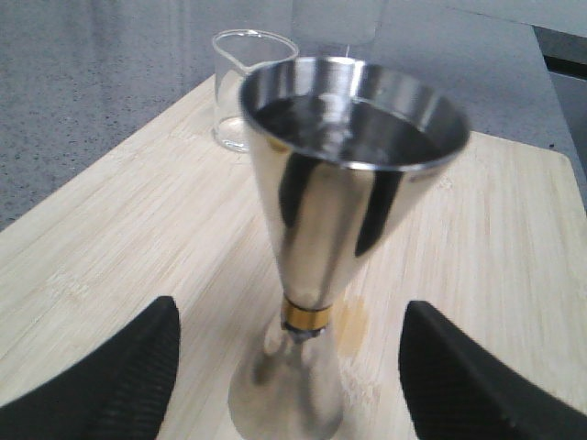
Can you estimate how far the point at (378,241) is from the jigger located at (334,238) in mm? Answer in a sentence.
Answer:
The direct distance between the jigger located at (334,238) and the point at (378,241) works out to 12 millimetres.
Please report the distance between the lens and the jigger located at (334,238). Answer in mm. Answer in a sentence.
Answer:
Measured from the camera, the jigger located at (334,238) is 94 millimetres away.
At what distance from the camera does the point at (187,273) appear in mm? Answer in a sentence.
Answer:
The distance from the camera to the point at (187,273) is 203 millimetres.
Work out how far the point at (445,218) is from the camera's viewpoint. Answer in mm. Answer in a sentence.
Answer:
By my estimate, the point at (445,218) is 256 millimetres from the camera.
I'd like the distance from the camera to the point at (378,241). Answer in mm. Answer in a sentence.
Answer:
The distance from the camera to the point at (378,241) is 99 millimetres.
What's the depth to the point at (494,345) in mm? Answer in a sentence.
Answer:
The point at (494,345) appears at a camera distance of 192 millimetres.
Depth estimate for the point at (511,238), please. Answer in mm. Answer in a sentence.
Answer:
The point at (511,238) is at a depth of 250 millimetres.
